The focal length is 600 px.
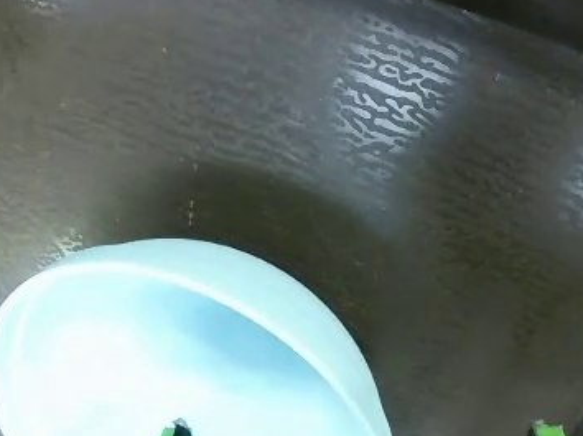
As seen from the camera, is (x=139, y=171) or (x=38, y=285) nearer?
(x=38, y=285)

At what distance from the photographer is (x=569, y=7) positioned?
0.369ft

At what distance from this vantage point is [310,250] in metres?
0.167

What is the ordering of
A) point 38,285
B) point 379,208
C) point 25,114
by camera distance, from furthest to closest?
point 25,114 > point 379,208 > point 38,285

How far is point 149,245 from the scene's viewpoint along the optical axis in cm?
13.5

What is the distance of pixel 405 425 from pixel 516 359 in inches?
1.69

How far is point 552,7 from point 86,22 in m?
0.124

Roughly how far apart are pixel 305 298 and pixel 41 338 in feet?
0.242

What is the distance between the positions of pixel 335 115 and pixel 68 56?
3.24 inches

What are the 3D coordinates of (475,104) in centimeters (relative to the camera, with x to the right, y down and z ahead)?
(4.4, -2.8, 13.9)

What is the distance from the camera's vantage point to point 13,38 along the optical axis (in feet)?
0.558

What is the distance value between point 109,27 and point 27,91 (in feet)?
0.125

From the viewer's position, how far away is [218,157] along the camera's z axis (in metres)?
0.164

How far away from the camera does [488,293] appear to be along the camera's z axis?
156mm

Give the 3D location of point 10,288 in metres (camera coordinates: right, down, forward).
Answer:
(-0.107, 0.024, 0.210)

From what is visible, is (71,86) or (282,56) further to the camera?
(71,86)

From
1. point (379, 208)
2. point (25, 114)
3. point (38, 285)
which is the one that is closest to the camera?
point (38, 285)

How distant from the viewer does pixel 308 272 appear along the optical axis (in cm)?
16.9

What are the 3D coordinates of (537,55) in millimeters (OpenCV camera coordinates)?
(57, -40, 130)

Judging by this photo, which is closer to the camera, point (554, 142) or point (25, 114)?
point (554, 142)

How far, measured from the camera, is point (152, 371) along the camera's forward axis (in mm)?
170

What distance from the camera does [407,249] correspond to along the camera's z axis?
0.158 metres

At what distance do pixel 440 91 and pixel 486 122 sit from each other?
1.4 cm
